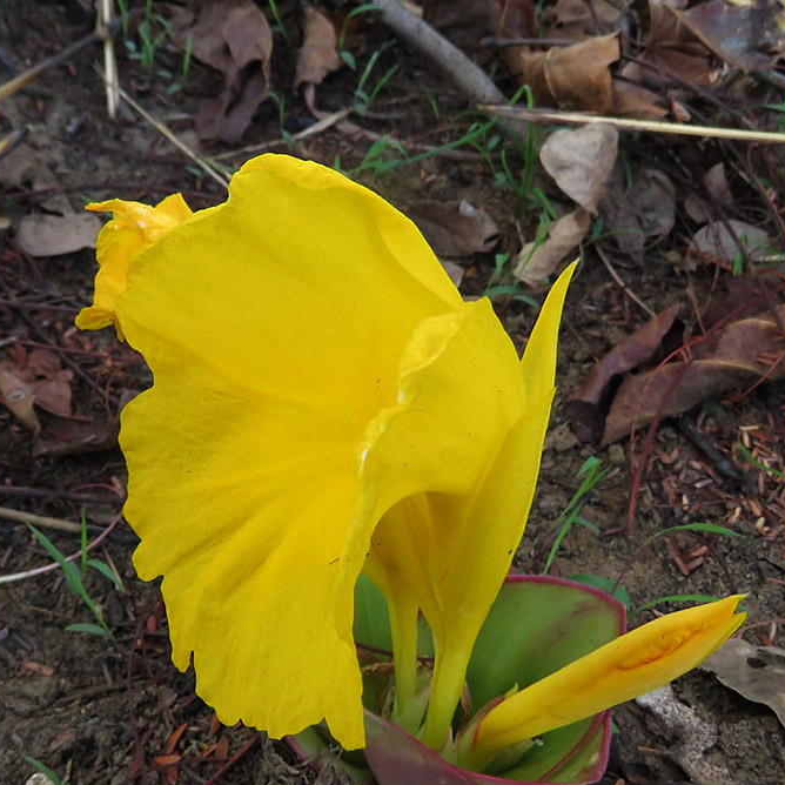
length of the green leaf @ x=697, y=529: 2.0 cm
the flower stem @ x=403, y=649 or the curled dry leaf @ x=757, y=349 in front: the flower stem
